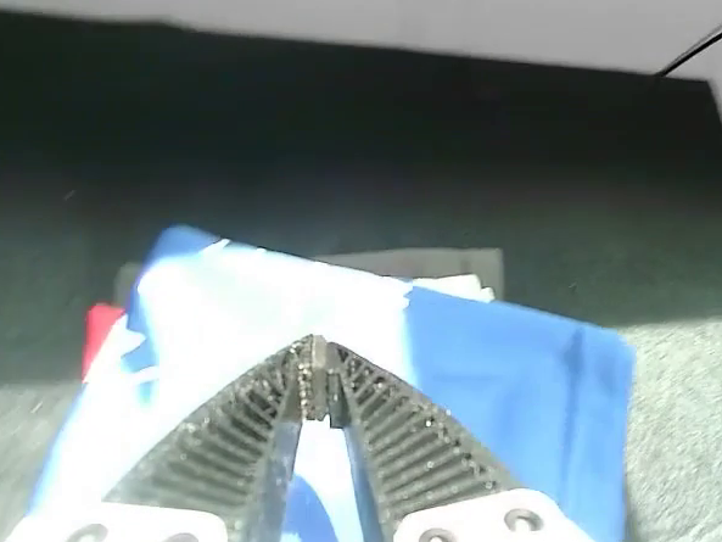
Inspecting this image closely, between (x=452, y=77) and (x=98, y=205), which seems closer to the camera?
(x=98, y=205)

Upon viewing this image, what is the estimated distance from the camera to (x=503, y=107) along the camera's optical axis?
34.5cm

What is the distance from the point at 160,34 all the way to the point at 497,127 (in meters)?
0.203

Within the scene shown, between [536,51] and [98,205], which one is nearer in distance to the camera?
[98,205]

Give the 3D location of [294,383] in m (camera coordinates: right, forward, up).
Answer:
(-0.014, 0.114, -0.023)

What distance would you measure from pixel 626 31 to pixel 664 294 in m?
0.185

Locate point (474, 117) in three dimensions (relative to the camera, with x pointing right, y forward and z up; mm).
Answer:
(70, 337, 94)

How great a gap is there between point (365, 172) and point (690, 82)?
262 millimetres

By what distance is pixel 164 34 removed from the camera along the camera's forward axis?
0.307 metres

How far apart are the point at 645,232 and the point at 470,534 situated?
0.314 metres

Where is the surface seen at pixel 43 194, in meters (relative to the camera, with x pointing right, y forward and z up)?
(-0.151, 0.263, 0.036)

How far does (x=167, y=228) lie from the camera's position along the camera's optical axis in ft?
0.891

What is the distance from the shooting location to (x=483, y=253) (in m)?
0.308

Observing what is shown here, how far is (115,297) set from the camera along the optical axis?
256 millimetres

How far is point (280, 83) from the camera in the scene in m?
0.314

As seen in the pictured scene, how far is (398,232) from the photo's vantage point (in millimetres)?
300

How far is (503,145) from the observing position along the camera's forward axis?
0.335m

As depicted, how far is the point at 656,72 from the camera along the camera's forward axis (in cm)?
39.1

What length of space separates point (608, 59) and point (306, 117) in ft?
0.743

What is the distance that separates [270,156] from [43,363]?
147 mm

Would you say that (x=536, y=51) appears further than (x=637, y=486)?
Yes
